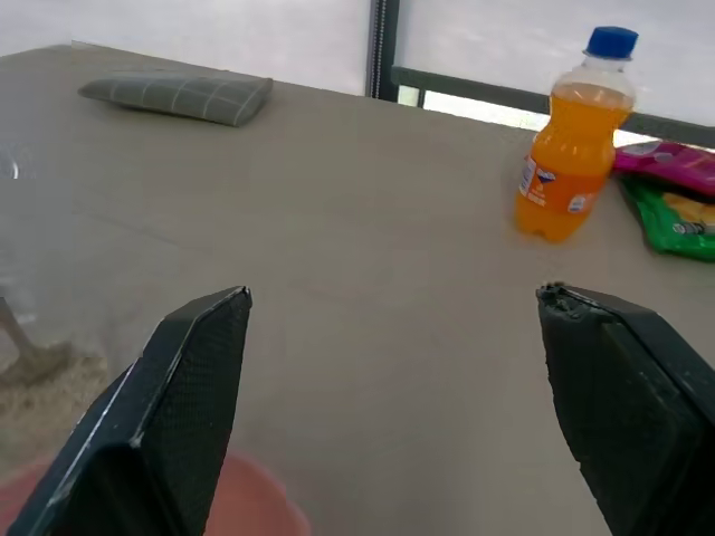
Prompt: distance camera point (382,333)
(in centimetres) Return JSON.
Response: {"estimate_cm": 27.7}

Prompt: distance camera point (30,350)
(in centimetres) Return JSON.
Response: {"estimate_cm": 24.9}

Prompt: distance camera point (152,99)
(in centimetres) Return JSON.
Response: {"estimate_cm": 53.5}

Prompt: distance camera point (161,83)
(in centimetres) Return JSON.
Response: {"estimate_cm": 53.6}

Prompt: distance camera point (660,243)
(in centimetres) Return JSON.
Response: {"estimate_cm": 36.3}

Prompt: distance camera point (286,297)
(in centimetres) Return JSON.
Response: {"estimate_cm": 29.9}

